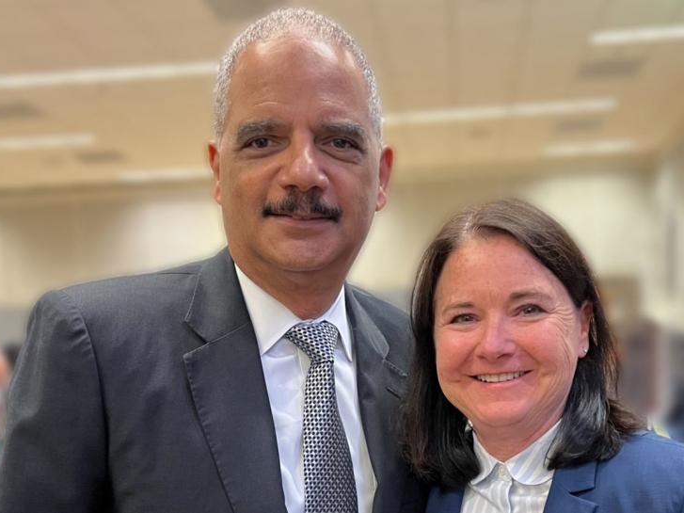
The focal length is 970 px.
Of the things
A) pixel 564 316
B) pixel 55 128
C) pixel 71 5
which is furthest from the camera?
pixel 55 128

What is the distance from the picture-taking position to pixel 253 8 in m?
6.27

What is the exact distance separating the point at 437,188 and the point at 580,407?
10303mm

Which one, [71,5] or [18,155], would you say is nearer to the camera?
[71,5]

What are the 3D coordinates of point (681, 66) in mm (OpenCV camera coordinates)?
(2866, -1605, 8053)

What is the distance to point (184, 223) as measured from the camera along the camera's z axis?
12.3m

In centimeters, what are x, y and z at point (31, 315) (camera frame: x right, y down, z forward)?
(-47, 9, 148)

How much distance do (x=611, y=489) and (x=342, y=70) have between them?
75 centimetres

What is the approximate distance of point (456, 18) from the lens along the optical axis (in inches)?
257

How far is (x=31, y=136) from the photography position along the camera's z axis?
983cm

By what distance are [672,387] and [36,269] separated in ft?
25.3

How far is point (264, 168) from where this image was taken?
149 cm

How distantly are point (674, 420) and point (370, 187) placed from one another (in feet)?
19.2

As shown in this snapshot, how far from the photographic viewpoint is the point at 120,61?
7407 mm

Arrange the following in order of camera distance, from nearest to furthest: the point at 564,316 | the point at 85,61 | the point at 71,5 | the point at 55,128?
1. the point at 564,316
2. the point at 71,5
3. the point at 85,61
4. the point at 55,128

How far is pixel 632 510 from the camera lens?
130 cm

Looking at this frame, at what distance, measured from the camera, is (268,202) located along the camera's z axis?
4.91ft

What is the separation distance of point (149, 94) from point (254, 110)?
718 centimetres

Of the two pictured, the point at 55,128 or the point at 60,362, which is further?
the point at 55,128

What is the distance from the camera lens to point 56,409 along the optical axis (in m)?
1.37

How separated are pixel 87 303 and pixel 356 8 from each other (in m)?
5.20

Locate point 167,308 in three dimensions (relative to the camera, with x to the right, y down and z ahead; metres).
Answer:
(-0.27, 0.08, 1.53)
